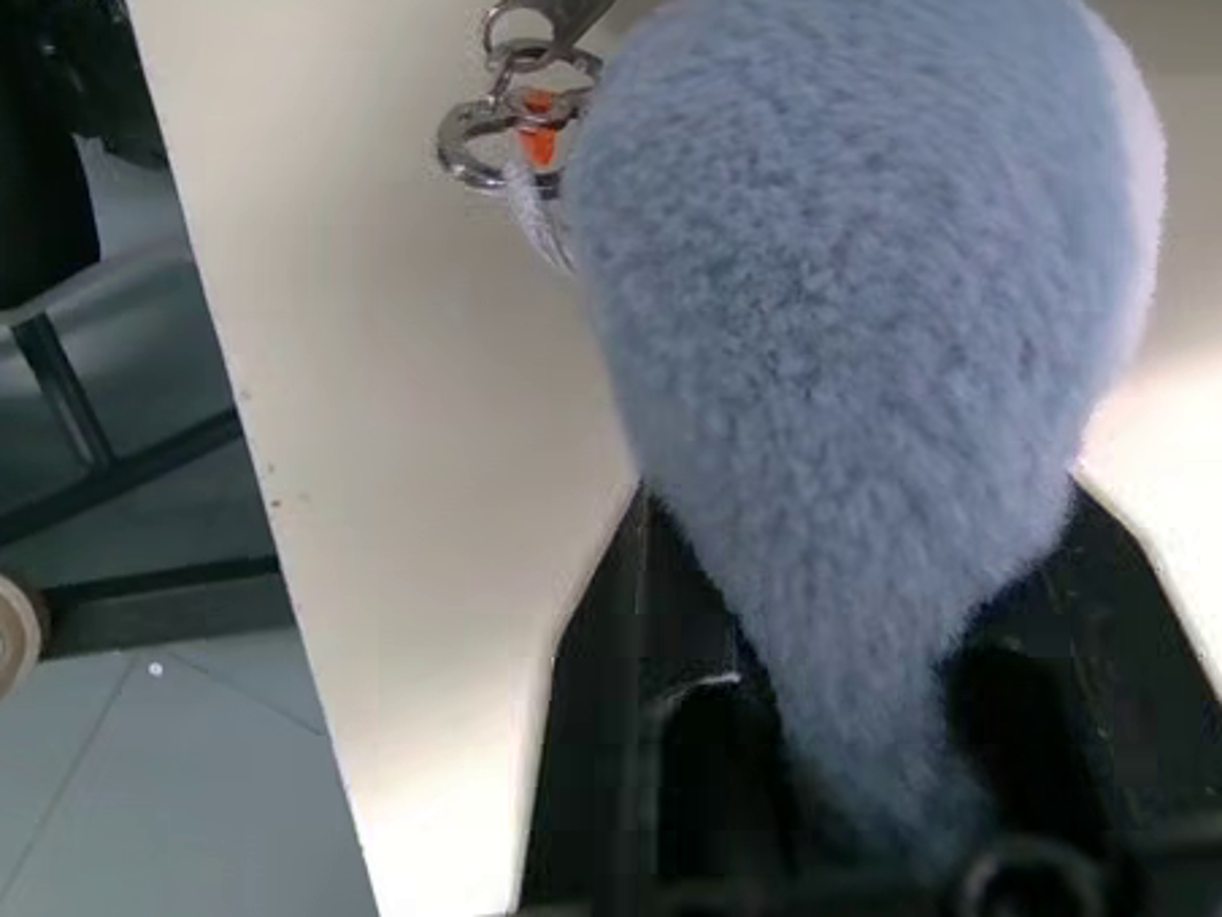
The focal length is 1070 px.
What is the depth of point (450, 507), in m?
0.153
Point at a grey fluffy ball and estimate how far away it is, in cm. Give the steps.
Position in the image: (861, 244)
Edge pixels: (583, 286), (1079, 442)
Span in the image = sqrt((1079 - 583)**2 + (442 - 286)**2) = 520 px
Physical span ~ 3.2 cm
Depth = focal length * physical span / span in the image = 1070 * 3.2 / 520 = 6.6 cm
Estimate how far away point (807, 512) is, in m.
0.061
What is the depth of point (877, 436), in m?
0.060
